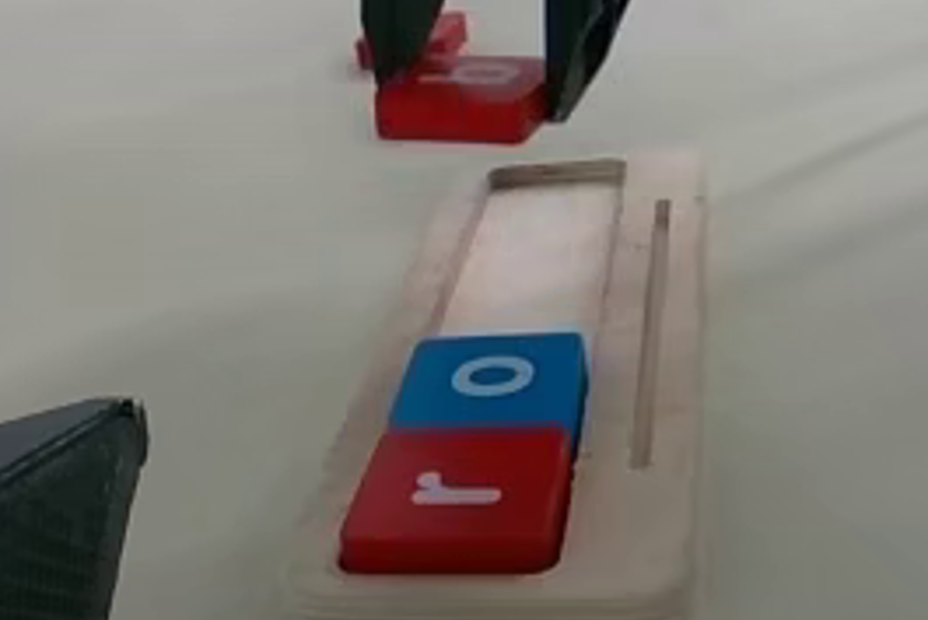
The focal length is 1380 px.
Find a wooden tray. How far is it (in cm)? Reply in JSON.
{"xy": [590, 243], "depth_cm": 29.1}
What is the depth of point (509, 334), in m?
0.27
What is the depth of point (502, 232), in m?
0.30
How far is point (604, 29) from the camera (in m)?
0.30
